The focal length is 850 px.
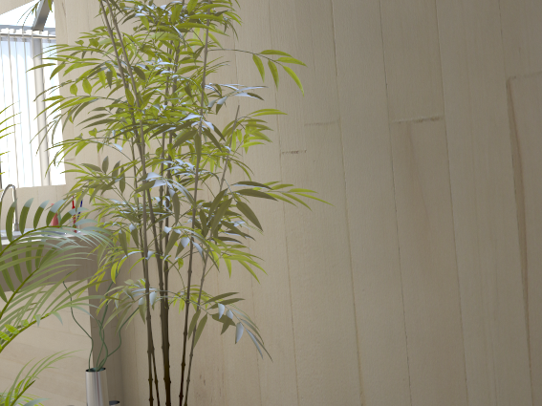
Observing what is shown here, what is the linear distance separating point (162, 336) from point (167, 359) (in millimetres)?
72

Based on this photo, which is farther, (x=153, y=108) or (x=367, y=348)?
(x=367, y=348)

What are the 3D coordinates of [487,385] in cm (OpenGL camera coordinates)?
(55, -46, -223)

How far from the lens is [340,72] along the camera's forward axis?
249cm

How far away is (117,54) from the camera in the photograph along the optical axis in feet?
7.26

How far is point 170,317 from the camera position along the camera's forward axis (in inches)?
126

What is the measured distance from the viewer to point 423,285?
2.35 m

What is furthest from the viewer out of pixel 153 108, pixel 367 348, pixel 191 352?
pixel 367 348

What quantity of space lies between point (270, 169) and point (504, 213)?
845 mm

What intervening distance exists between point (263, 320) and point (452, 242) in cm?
81

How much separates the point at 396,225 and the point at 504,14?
25.4 inches

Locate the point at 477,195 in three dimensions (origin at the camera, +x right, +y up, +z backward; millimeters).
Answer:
(524, 21, -2198)

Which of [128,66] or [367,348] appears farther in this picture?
[367,348]

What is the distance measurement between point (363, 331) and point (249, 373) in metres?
0.55

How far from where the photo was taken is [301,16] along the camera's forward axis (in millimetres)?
2589

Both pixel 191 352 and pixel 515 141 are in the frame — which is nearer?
pixel 515 141

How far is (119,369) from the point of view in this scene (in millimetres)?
3473

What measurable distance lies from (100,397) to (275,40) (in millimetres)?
1459

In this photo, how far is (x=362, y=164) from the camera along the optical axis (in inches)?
97.0

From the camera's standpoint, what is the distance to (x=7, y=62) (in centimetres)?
405

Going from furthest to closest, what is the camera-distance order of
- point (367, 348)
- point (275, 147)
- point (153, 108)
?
point (275, 147) → point (367, 348) → point (153, 108)

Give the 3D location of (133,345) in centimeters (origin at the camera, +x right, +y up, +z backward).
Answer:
(-55, -57, -341)

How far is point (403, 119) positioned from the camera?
2344mm
